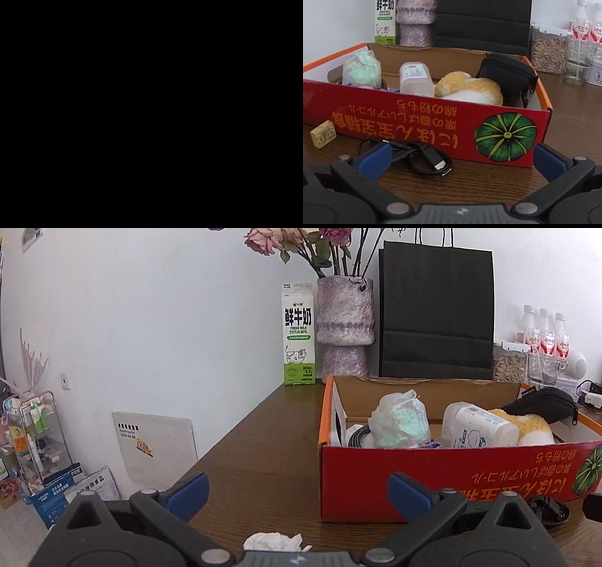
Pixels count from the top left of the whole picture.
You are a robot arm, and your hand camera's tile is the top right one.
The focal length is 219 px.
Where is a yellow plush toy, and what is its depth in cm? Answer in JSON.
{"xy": [469, 86], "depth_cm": 27.8}
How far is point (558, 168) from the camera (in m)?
0.094
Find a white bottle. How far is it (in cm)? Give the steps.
Location: (416, 78)
Edge pixels: (399, 80), (431, 80)
Span in pixels = 431 - 399 = 32 px
Physical span ≈ 4.0 cm
Distance from the camera = focal length × physical span / span in pixels = 219 × 4.0 / 32 = 27.4 cm
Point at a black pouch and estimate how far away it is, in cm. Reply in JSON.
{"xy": [507, 71], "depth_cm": 26.5}
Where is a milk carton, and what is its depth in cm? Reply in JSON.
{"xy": [386, 12], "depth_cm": 62.9}
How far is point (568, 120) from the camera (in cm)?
32.9
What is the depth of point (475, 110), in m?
0.196
